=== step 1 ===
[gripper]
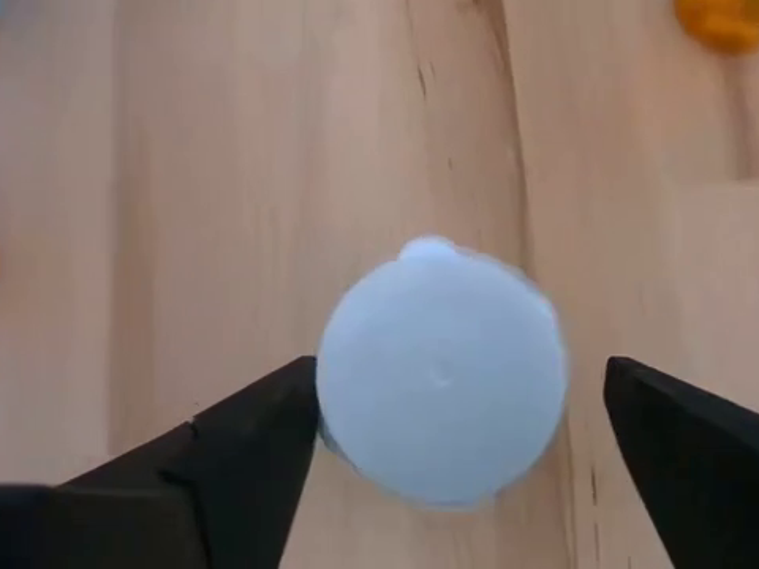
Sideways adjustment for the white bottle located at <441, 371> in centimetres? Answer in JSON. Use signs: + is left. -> {"left_cm": 0.7}
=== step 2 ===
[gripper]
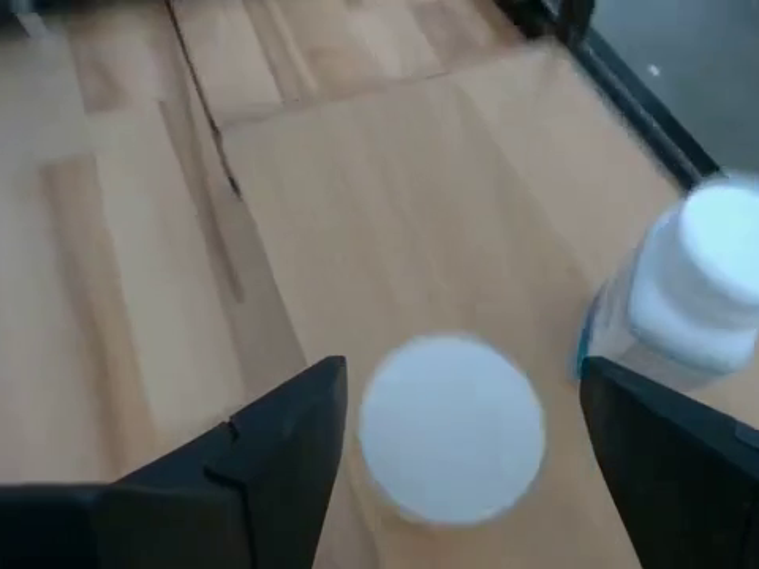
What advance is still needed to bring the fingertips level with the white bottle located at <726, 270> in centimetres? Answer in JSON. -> {"value_cm": 3.0}
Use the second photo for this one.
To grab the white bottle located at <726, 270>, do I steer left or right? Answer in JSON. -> {"value": "right"}
